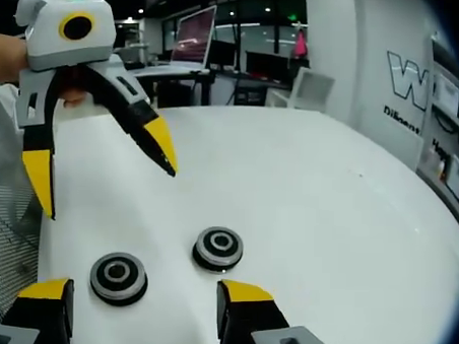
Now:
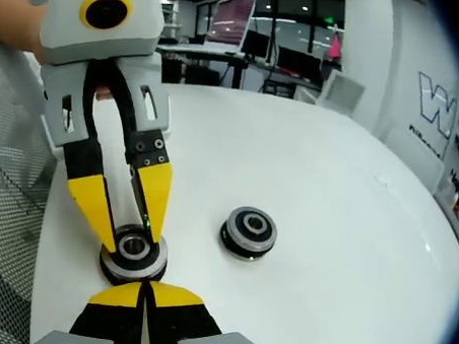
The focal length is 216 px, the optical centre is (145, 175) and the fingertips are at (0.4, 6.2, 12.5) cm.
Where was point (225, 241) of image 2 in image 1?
[197, 259]
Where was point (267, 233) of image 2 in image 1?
[234, 248]
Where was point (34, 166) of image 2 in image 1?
[19, 202]
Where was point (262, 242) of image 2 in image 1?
[230, 256]
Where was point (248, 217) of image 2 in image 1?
[214, 237]
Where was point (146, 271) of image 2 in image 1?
[128, 290]
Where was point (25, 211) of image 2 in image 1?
[16, 247]
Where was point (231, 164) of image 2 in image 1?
[199, 187]
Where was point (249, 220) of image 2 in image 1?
[215, 239]
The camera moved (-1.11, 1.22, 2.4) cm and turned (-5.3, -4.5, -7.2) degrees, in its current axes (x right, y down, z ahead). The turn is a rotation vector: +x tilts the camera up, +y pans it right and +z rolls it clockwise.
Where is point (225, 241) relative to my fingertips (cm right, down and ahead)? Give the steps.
Match in image 1: (197, 259)
Lens distortion: too large to triangulate
Depth by eye ≈ 14.6 cm
Right of the camera ≈ 5.9 cm
Down from the camera ≈ 4.9 cm
From the fingertips = (right, down, depth) − fingertips = (5.9, 4.9, 14.6) − (0.4, 6.2, 12.5) = (5.5, -1.3, 2.1) cm
Between the fingers? no
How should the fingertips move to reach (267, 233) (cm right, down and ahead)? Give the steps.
Match in image 1: (234, 248)
Lens distortion: too large to triangulate
Depth by eye ≈ 13.6 cm
Right of the camera ≈ 8.9 cm
Down from the camera ≈ 4.3 cm
From the fingertips = (right, down, depth) − fingertips = (8.9, 4.3, 13.6) − (0.4, 6.2, 12.5) = (8.5, -1.9, 1.1) cm
Between the fingers? no
